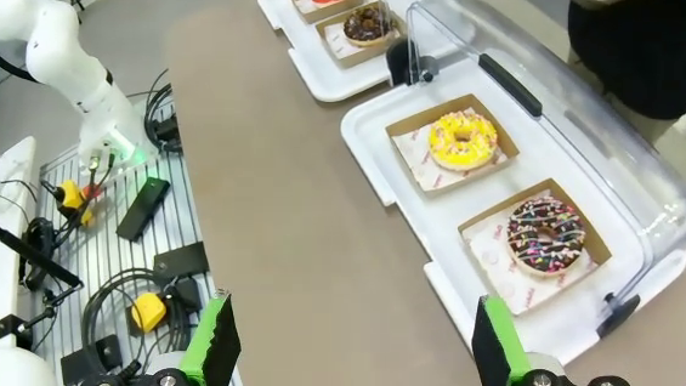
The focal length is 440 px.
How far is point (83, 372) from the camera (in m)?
0.684
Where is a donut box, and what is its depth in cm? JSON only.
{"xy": [523, 291], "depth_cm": 46.3}
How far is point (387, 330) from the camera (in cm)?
48.7
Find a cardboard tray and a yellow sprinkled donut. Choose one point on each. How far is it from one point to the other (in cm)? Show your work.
Cardboard tray: pixel (408, 125), depth ~ 62.5 cm
Yellow sprinkled donut: pixel (461, 140), depth ~ 59.5 cm
Offset across the image ~ 7.5 cm
Depth offset = 62.5 - 59.5 = 3.0 cm
Distance = sqrt(offset across the image**2 + depth offset**2) = sqrt(7.5**2 + 3.0**2) = 8.1 cm
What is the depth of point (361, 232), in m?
0.568
